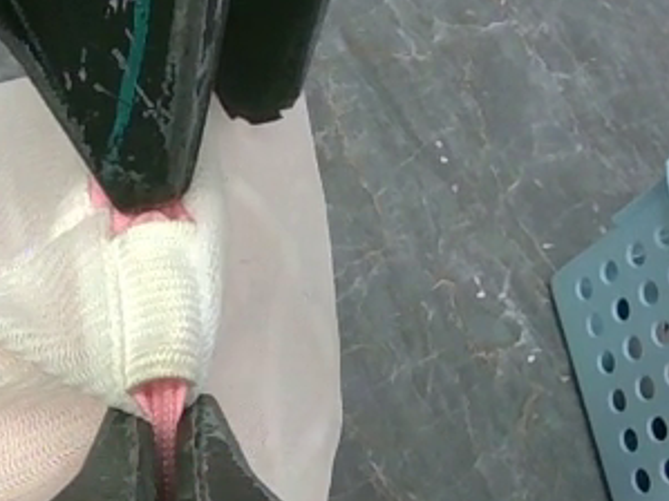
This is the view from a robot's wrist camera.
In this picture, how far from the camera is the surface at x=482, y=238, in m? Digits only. 0.409
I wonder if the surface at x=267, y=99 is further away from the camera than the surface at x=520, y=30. no
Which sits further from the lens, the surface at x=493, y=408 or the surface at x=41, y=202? surface at x=493, y=408
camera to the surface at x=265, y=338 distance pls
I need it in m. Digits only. 0.164
